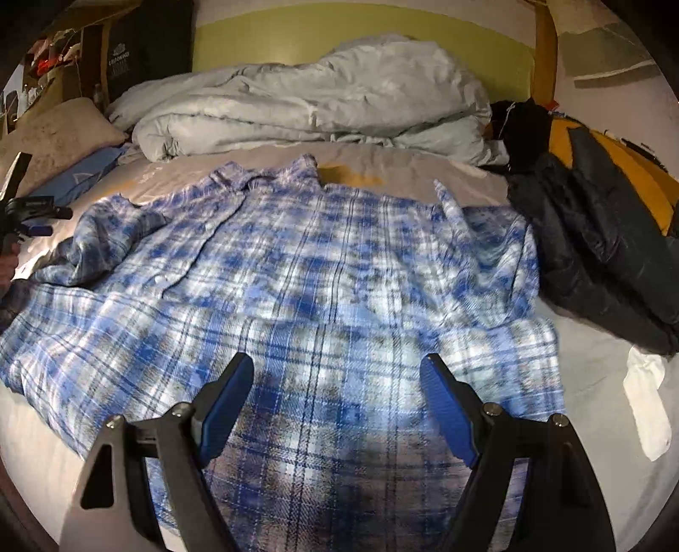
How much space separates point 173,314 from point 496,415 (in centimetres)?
18.1

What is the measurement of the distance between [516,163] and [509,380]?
679 mm

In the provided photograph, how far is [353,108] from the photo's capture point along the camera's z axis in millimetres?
495

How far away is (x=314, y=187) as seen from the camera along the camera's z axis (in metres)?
0.34

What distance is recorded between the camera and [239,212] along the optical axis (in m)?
0.29

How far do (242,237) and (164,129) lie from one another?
629 millimetres

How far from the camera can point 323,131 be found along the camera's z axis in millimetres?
558

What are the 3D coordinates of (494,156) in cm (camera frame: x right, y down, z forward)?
(39.7, -33.2, 51.0)

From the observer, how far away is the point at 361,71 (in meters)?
0.50

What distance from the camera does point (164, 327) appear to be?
140mm

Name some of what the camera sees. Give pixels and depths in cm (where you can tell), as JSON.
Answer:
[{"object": "duvet", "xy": [306, 106], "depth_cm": 50.6}, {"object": "dark jacket", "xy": [594, 255]}]

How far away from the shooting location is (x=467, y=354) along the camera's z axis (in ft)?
0.39

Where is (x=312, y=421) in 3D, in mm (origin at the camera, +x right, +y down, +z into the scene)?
(-13, 65, 114)

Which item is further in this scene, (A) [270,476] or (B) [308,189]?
(B) [308,189]

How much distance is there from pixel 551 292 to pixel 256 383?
239mm

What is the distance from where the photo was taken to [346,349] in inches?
5.26

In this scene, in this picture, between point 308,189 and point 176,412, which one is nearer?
point 176,412

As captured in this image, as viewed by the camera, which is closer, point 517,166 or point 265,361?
point 265,361
